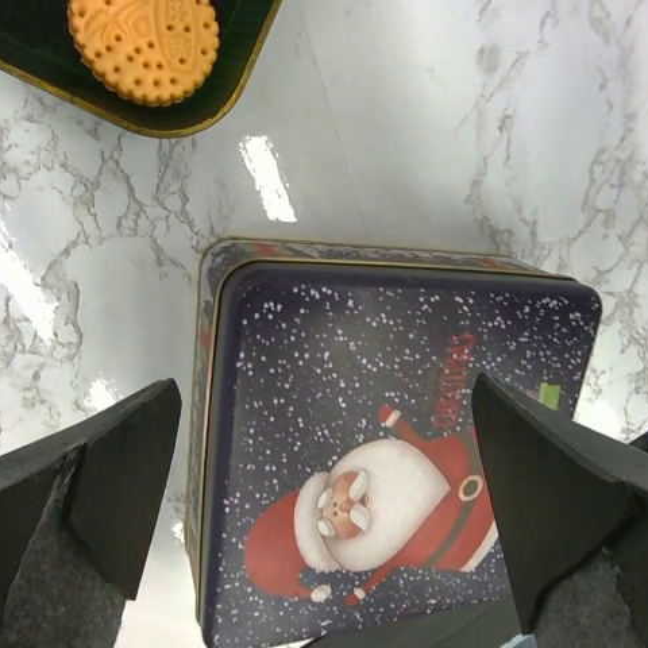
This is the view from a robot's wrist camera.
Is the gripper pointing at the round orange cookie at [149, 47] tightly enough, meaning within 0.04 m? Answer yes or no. no
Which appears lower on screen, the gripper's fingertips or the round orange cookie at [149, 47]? In the photo, the gripper's fingertips appear lower than the round orange cookie at [149, 47].
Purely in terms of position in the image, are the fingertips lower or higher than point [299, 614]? In the image, the fingertips appear higher than point [299, 614].
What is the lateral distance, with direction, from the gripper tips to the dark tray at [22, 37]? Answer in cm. 9.9 cm left, roughly.
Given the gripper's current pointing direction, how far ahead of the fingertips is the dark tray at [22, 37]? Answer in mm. The dark tray at [22, 37]: 102 mm.
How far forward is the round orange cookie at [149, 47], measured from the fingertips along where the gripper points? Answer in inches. About 4.2 in along the axis.
